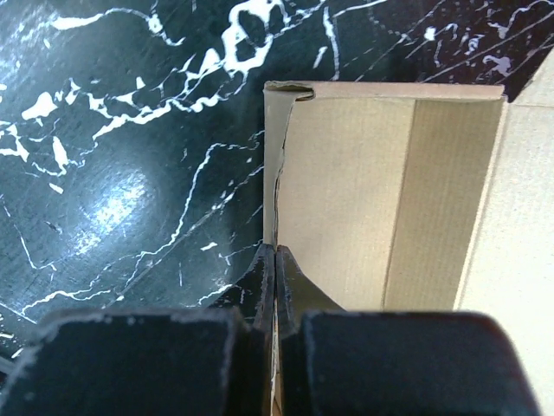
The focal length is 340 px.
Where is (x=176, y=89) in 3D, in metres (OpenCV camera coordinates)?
(-0.048, -0.056, 0.156)

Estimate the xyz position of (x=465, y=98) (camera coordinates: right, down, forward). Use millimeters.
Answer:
(79, -48, 144)

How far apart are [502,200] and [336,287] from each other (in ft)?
0.35

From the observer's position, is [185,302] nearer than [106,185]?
No

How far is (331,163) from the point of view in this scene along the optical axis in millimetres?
185

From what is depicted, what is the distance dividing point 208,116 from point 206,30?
0.04m

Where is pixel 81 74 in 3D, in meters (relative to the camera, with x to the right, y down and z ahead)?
(-0.085, -0.059, 0.144)

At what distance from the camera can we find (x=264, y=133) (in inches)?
6.71

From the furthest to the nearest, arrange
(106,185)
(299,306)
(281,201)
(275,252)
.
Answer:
(281,201)
(106,185)
(275,252)
(299,306)

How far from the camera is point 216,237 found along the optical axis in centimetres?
18.6

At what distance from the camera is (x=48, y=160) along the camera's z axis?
0.15 meters

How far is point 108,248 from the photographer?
0.17 metres

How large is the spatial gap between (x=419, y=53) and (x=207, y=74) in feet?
0.38

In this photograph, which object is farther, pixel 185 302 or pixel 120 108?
pixel 185 302

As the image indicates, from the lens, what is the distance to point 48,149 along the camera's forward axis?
0.492 ft

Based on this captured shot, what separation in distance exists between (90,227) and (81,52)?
0.08 meters

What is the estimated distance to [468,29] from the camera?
18.7 cm

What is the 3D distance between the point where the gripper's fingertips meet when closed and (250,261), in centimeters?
5.1

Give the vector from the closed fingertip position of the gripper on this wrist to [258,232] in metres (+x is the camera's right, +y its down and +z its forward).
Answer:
(-0.011, -0.007, 0.043)

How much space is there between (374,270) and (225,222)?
0.336 ft

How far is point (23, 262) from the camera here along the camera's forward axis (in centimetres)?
16.3

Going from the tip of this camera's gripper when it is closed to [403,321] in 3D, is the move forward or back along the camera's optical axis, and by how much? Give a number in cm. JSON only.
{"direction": "back", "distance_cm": 11.5}

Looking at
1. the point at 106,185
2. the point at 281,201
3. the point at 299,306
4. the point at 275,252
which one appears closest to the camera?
the point at 299,306

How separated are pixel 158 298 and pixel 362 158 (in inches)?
5.43

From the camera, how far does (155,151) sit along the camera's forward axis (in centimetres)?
16.3

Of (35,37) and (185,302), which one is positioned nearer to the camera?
(35,37)

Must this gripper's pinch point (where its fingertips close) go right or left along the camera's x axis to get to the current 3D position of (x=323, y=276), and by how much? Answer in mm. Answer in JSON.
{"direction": "right", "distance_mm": 28}
